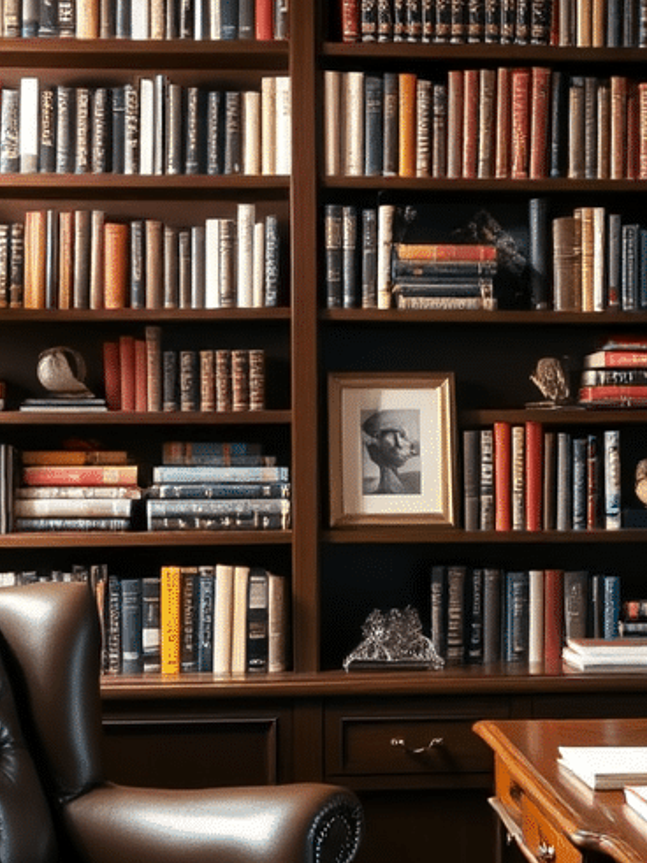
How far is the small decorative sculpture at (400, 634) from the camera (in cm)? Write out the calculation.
Opposite edges: (344, 657), (444, 657)
Actual size ≈ 22.6 cm
Apparent size = 444 - 344 = 100 px
Focal length ≈ 2010 px
Depth = focal length · actual size / apparent size = 2010 · 22.6 / 100 = 454.3 cm
